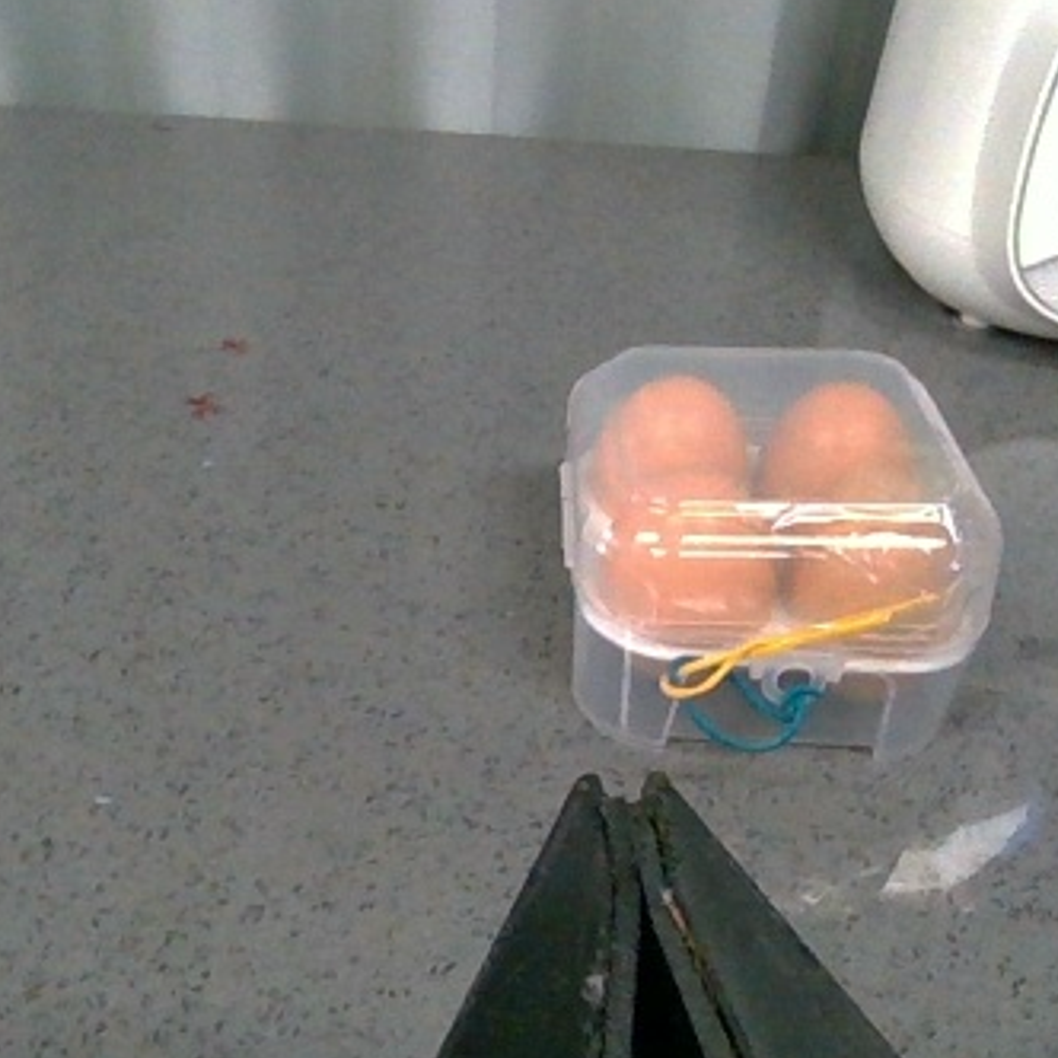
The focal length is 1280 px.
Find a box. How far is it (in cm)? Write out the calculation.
Location: (779, 517)
Edges: (566, 546), (1000, 557)
Apparent span = sqrt((1000 - 566)^2 + (557 - 546)^2) = 434 px
Real span ≈ 10.0 cm
Depth = focal length * real span / apparent span = 1280 * 10.0 / 434 = 29.5 cm
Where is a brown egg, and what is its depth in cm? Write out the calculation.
Location: (677, 425)
Edges: (600, 441), (743, 430)
Apparent span = sqrt((743 - 600)^2 + (441 - 430)^2) = 143 px
Real span ≈ 3.8 cm
Depth = focal length * real span / apparent span = 1280 * 3.8 / 143 = 34.0 cm
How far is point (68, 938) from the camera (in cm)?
25.8
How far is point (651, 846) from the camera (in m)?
0.09
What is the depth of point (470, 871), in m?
0.28
